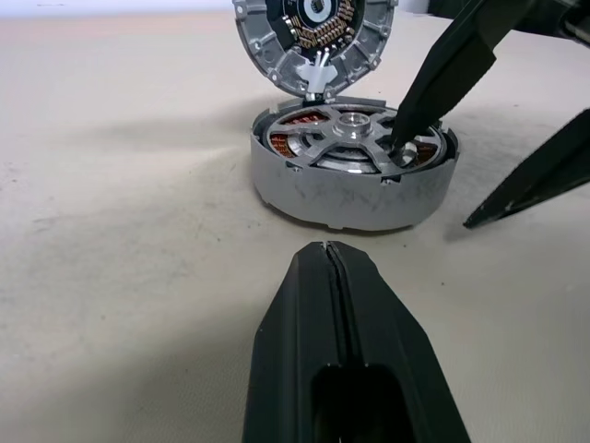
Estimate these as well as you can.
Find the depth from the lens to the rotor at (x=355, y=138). 165 mm
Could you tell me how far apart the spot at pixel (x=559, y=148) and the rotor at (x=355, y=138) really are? 77 mm
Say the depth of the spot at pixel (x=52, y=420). 90 mm
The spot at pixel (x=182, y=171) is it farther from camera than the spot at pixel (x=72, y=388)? Yes
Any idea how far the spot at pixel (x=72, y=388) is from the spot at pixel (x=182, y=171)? 119 mm
